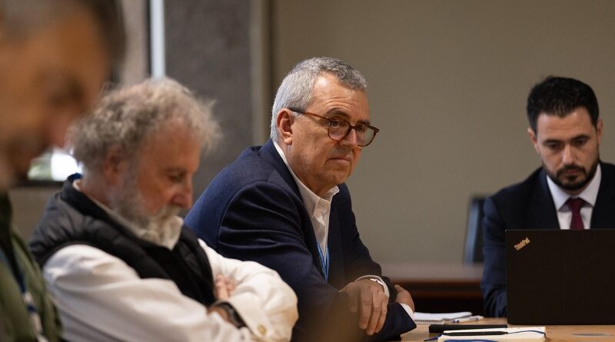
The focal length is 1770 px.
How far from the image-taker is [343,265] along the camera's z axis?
616 centimetres

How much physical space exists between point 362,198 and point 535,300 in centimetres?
768

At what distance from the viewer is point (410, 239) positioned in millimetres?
13062

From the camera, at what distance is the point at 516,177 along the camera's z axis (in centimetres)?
1276

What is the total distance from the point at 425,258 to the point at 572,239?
7.63 metres

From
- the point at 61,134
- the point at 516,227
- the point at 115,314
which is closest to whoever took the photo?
the point at 61,134

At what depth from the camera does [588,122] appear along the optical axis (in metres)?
7.26

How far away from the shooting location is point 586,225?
7395mm

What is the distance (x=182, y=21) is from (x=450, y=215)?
8.32 ft

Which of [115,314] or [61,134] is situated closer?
[61,134]

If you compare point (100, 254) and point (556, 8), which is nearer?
point (100, 254)

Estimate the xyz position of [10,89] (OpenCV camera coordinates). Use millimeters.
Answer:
(-362, -99, 2160)

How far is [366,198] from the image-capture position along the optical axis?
43.0ft

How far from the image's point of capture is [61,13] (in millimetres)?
2197

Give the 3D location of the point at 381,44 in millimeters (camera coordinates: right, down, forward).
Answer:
(544, -930, 12992)

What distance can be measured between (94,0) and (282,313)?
61.4 inches

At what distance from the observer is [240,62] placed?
12.0 m

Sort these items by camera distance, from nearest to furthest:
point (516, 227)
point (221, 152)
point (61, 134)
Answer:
point (61, 134), point (516, 227), point (221, 152)

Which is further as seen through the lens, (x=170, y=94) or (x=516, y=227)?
(x=516, y=227)

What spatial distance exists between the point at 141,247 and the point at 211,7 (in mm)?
8501

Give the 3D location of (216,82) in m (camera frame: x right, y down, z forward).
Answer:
(-0.62, -0.60, 11.97)

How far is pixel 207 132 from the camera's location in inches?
142

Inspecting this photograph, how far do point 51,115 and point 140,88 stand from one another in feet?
4.31
